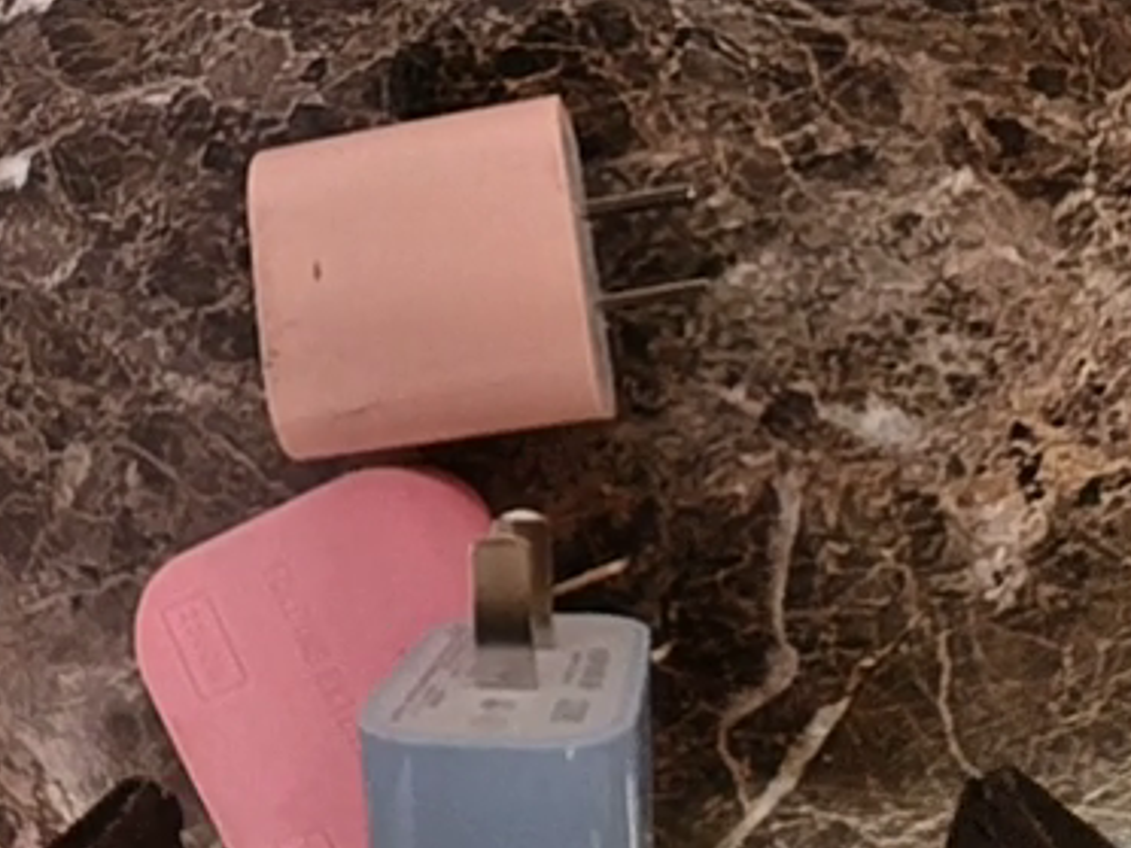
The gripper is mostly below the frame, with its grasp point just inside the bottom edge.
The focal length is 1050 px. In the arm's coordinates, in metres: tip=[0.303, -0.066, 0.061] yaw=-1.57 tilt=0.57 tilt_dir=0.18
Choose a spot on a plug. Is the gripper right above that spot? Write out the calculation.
Plug: at (509, 788)
Spot straight below the gripper: (586, 845)
Error right in the picture: about -0.006 m
Error up in the picture: about 0.009 m
Picture right, in the arm's axes = (cos(yaw), sin(yaw)) = (cos(-1.57), sin(-1.57)) = (0.001, -1.000)
Picture up, in the arm's axes = (-sin(yaw), cos(yaw)) = (1.000, 0.001)
Move = error right * picture right + error up * picture up = -0.006 * (0.001, -1.000) + 0.009 * (1.000, 0.001) = (0.009, 0.006) m
Target = tip + move = (0.303, -0.066) + (0.009, 0.006) = (0.312, -0.060) m
Distance to move = sqrt(0.009^2 + 0.006^2) = 0.011 m
Lined up (within 0.02 m)? 0.011 < 0.02, so yes
